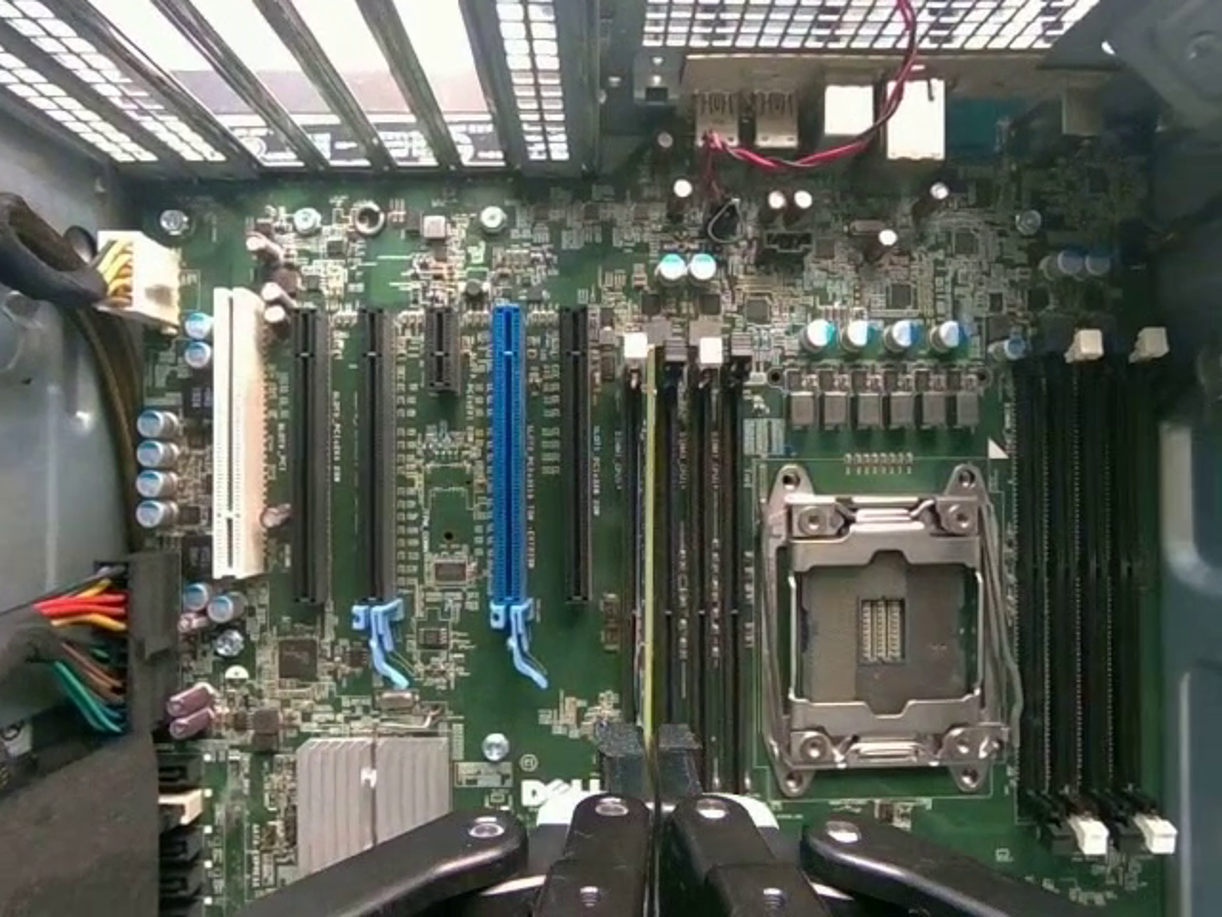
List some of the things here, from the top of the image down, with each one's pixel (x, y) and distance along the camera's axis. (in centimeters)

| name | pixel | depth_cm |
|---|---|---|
| red cable | [894, 98] | 20.4 |
| white power connector | [153, 297] | 22.0 |
| green computer motherboard | [524, 449] | 23.3 |
| multicolored wire bundle | [88, 621] | 19.9 |
| silver metal heatsink | [354, 793] | 22.5 |

